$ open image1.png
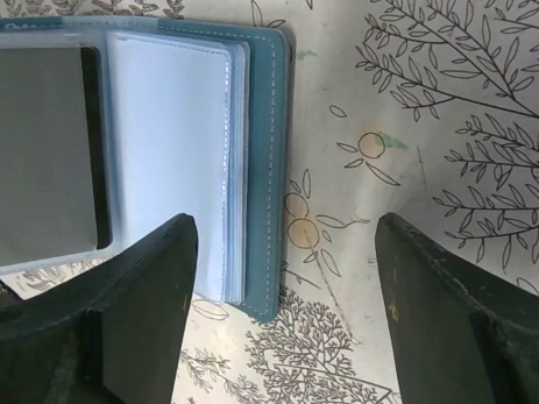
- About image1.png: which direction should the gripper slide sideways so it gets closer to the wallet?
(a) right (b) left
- b
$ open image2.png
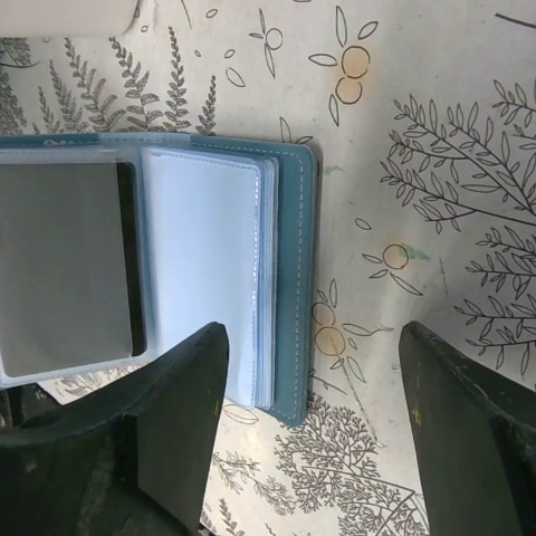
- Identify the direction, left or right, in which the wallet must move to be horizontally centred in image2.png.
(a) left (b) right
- b
